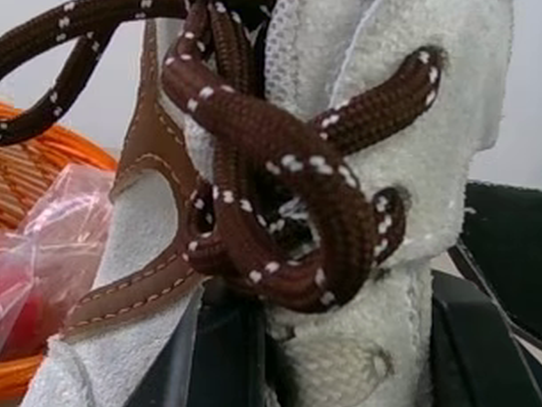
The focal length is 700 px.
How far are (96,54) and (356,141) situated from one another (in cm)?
5.1

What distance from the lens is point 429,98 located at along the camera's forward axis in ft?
0.226

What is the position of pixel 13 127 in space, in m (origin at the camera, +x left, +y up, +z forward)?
(0.042, 0.012, 0.115)

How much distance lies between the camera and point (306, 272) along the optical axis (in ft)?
0.213

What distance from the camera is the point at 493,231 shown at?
0.460 feet

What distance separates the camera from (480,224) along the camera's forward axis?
14.0 centimetres

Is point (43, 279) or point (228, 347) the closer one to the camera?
point (228, 347)

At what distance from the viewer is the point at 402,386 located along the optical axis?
7.1 centimetres

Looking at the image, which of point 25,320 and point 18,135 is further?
point 25,320

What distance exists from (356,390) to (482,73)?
3.6 centimetres

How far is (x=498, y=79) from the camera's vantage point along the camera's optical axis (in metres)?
0.078

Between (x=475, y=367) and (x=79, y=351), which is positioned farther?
(x=79, y=351)

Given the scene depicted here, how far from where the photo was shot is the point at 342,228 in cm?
6.2

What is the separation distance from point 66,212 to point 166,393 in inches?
12.73

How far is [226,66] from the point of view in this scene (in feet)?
0.238

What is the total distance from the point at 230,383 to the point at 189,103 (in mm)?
27

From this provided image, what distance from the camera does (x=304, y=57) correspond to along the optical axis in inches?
2.79

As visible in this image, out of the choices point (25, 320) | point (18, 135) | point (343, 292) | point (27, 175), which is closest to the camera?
point (343, 292)

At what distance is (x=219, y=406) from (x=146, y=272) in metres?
0.049

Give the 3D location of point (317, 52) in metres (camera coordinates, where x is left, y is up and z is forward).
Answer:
(-0.005, 0.015, 0.071)

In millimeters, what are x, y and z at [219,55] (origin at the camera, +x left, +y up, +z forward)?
(5, 15, 73)

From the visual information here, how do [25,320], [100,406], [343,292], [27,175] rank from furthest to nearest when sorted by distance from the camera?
[27,175]
[25,320]
[100,406]
[343,292]
